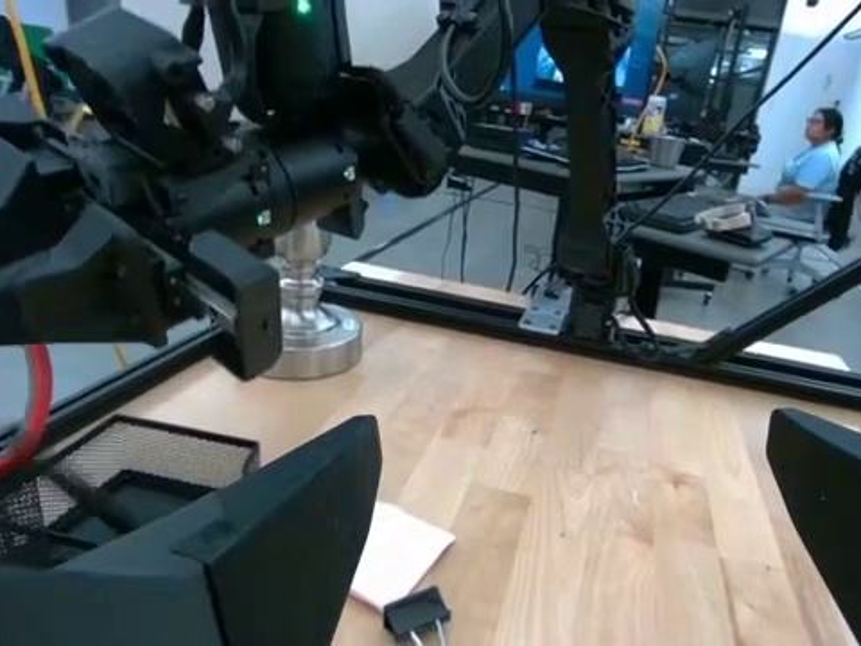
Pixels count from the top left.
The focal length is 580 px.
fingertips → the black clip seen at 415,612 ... 0.260 meters.
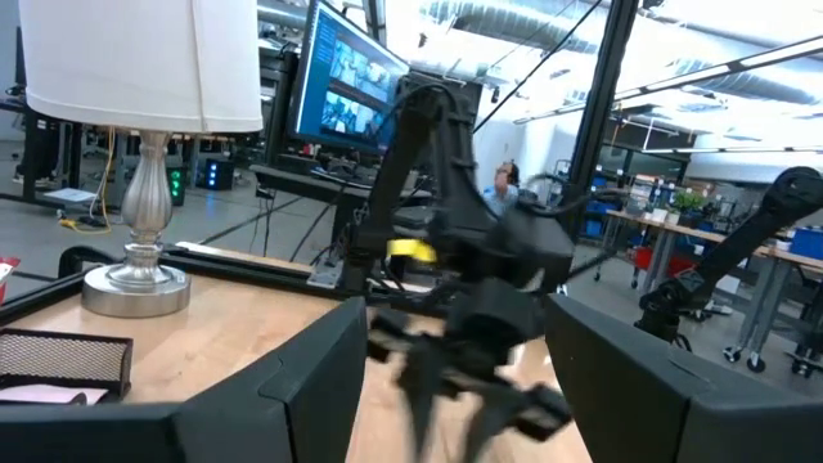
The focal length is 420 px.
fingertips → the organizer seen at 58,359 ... 0.427 meters.
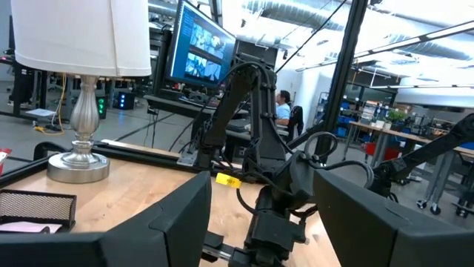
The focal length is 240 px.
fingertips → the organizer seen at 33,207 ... 0.427 meters.
